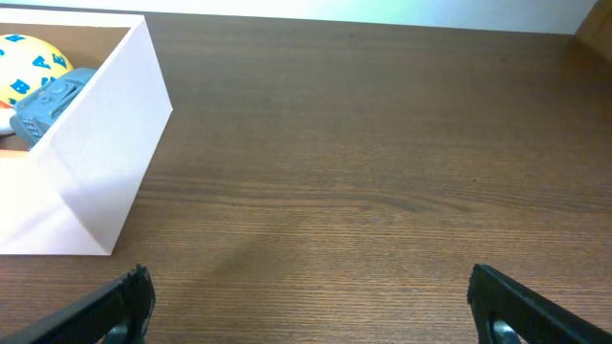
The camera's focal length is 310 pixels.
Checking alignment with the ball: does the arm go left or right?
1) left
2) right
1) left
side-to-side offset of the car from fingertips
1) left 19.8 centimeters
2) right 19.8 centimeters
1) left 19.8 centimeters
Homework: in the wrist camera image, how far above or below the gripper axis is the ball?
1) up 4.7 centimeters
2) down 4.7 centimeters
1) up 4.7 centimeters
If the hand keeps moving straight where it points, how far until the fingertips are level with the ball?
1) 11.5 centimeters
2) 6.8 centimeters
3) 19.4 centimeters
3) 19.4 centimeters
